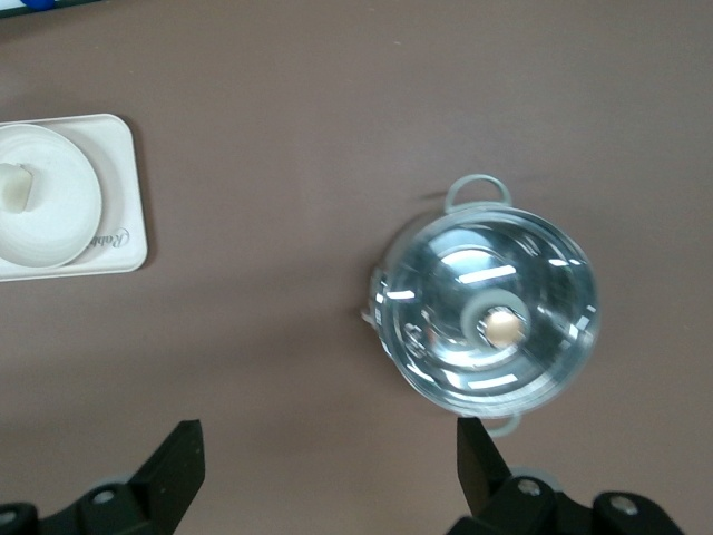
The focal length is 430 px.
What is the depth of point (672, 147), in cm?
57.9
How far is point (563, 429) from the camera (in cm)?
63.9
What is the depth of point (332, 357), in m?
0.638
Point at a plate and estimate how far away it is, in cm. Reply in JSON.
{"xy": [46, 236], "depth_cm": 62.3}
